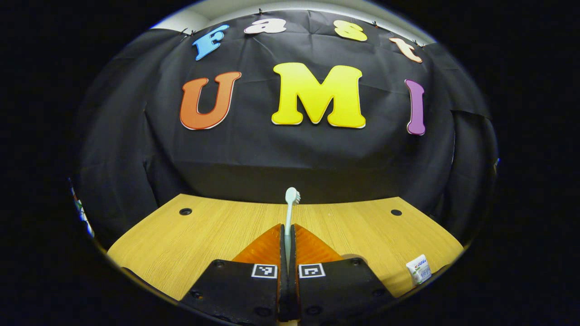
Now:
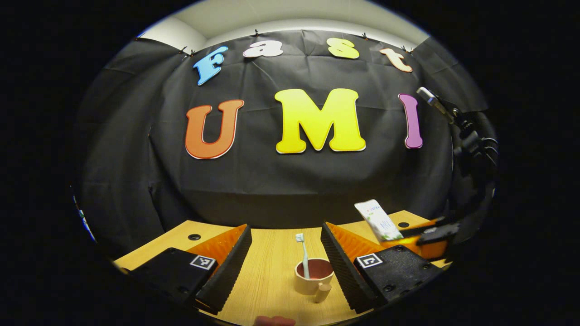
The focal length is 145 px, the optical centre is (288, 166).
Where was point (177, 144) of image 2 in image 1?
[172, 116]
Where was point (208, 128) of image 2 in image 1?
[203, 99]
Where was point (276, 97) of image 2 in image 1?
[275, 69]
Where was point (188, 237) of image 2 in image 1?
[180, 212]
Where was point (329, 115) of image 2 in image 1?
[329, 90]
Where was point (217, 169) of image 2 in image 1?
[210, 140]
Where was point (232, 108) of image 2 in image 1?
[228, 79]
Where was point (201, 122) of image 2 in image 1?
[196, 94]
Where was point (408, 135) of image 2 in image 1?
[410, 120]
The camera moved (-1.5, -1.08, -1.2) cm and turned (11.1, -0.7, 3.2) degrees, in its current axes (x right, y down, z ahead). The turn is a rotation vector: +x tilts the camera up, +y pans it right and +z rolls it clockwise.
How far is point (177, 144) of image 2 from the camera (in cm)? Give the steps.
Match in image 1: (172, 116)
Lens distortion: too large to triangulate
Depth by eye ≈ 48.4 cm
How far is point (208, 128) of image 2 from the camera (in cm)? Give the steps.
Match in image 1: (203, 99)
Lens distortion: too large to triangulate
Depth by eye ≈ 50.0 cm
